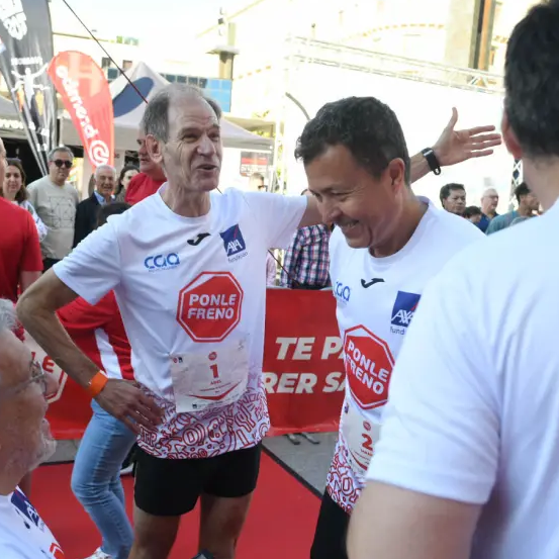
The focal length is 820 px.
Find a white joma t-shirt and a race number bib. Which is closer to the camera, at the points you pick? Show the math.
White joma t-shirt: at (379, 332), depth ~ 173.9 cm
Race number bib: at (209, 377), depth ~ 198.7 cm
Depths: 173.9 < 198.7
Closer to the camera: white joma t-shirt
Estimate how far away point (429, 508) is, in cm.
101.6
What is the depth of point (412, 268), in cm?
170.1
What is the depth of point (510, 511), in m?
1.061
